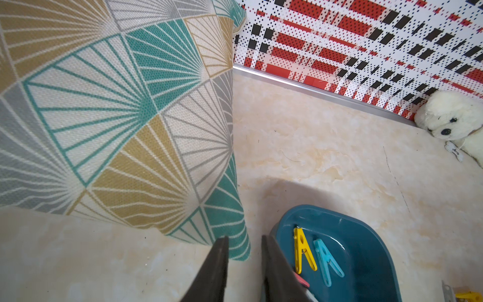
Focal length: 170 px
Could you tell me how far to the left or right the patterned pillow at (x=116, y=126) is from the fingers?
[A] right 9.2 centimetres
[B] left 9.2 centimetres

[B] left 9.2 centimetres

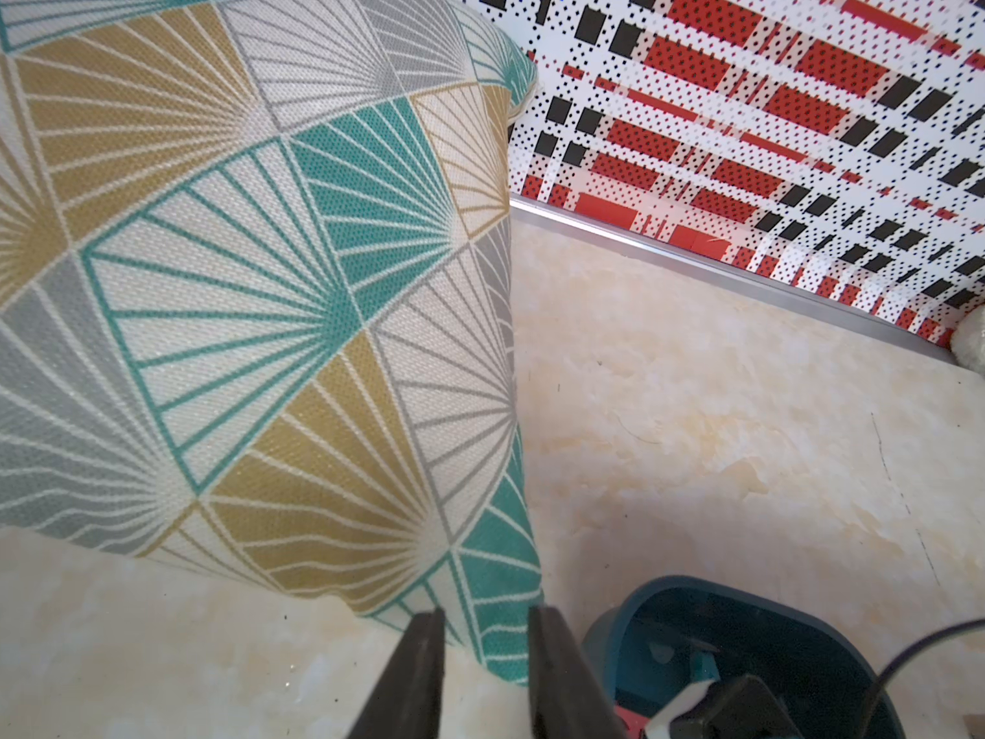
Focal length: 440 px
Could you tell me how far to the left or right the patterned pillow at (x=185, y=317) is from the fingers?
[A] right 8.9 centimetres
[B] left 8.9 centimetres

[B] left 8.9 centimetres

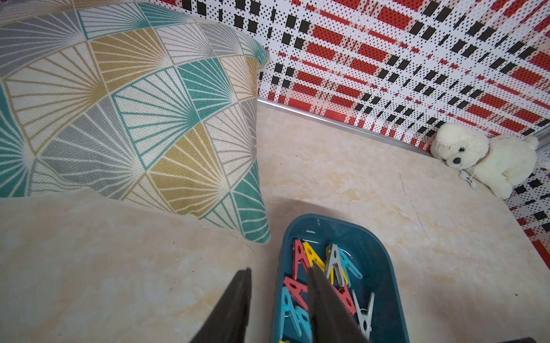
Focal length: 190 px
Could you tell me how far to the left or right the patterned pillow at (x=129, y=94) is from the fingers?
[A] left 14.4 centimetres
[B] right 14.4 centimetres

[A] left 14.4 centimetres

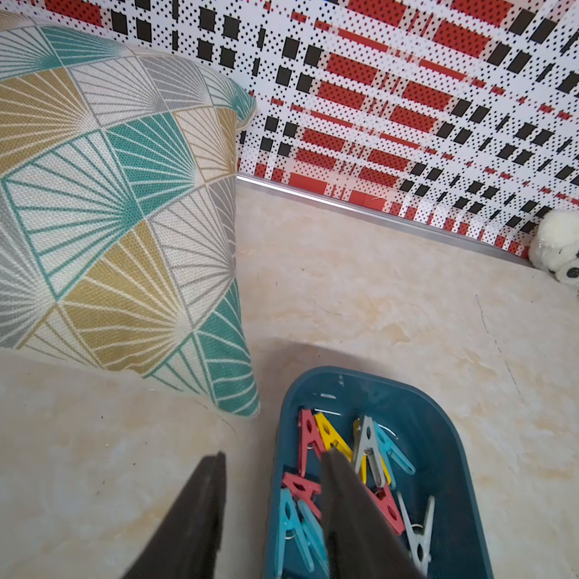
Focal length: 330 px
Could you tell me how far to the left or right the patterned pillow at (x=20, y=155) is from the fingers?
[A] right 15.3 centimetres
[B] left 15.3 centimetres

[B] left 15.3 centimetres

